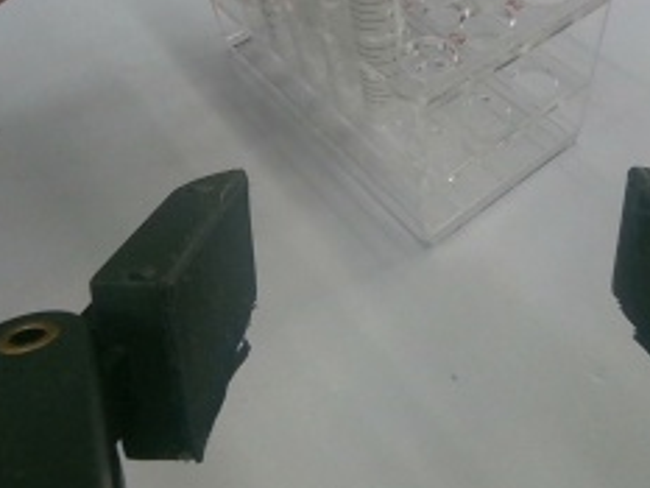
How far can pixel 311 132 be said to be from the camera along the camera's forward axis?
26.2 centimetres

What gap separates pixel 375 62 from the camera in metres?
0.180

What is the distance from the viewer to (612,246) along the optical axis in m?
0.209

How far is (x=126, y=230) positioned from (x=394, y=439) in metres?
0.134

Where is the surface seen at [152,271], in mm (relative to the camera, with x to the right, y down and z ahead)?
(-20, 3, 76)

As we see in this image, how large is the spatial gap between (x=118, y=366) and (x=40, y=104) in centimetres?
26.0

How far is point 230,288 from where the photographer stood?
0.094 meters

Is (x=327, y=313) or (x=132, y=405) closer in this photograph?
(x=132, y=405)

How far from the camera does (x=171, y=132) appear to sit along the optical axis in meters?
0.275

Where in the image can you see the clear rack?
[472,121]

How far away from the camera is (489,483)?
175 mm

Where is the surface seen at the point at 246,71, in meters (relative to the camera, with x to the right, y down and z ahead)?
(-0.036, -0.082, 0.291)

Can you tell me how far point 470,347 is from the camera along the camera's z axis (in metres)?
0.198

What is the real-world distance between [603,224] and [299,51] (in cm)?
13.1

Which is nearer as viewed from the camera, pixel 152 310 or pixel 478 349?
pixel 152 310

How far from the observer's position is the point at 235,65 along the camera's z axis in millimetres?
293

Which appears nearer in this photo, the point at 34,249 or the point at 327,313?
the point at 327,313

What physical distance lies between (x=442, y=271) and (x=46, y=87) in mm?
214
